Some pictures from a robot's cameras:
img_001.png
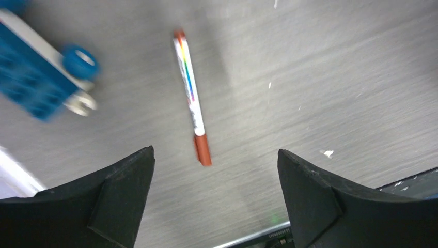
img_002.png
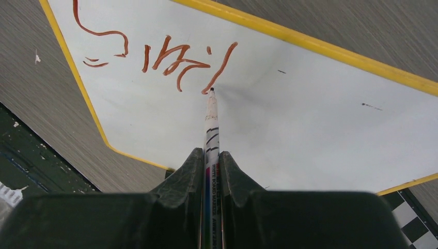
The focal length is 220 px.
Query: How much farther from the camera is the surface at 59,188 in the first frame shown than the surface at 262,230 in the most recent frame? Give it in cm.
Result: 4.4
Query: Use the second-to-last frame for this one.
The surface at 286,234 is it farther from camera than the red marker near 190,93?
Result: yes
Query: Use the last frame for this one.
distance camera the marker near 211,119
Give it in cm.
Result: 15.2
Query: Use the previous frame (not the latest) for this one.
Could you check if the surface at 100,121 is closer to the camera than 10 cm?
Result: no
